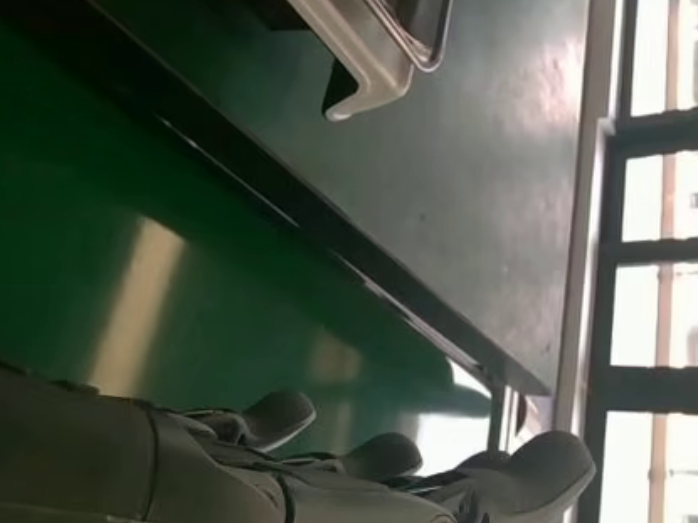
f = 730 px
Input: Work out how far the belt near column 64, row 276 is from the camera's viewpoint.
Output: roughly 33.8 cm
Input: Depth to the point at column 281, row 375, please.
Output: roughly 45.5 cm
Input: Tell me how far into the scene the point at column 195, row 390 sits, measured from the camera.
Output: roughly 40.0 cm
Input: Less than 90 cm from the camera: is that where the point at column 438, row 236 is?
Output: yes
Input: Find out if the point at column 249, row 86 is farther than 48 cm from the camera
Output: no
